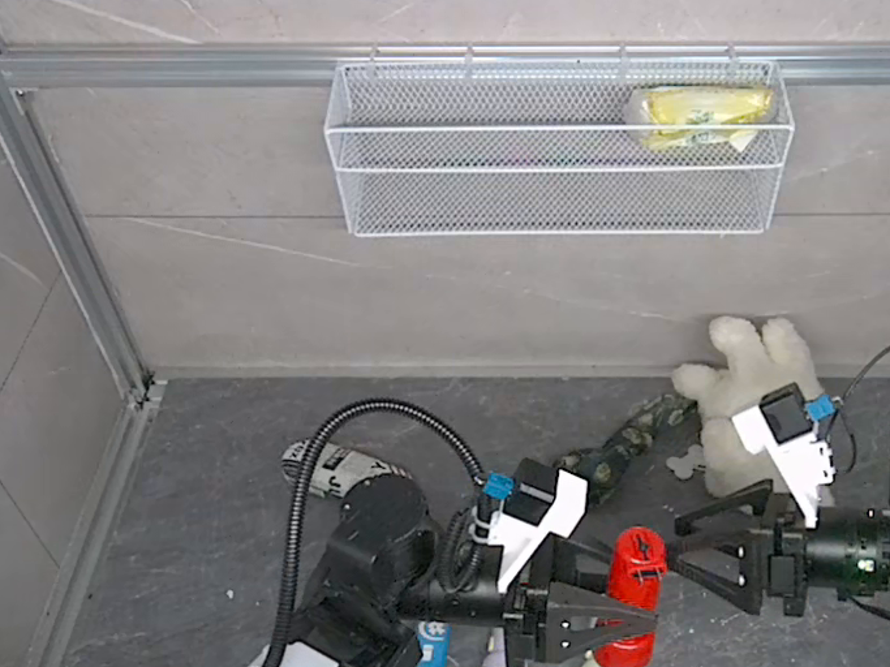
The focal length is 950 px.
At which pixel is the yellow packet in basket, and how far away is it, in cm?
(675, 119), 86.8 cm
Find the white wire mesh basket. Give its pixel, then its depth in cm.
(624, 146), 91.5 cm
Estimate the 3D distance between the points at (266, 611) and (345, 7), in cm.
61.3
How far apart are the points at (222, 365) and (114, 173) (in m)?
0.297
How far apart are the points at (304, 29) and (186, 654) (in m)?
0.637
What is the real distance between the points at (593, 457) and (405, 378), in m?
0.287
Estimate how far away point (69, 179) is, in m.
1.051
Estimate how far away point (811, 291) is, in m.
1.168
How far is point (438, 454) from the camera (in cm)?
115.1
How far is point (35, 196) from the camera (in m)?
1.023
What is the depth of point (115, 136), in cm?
101.4
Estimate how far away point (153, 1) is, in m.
0.904
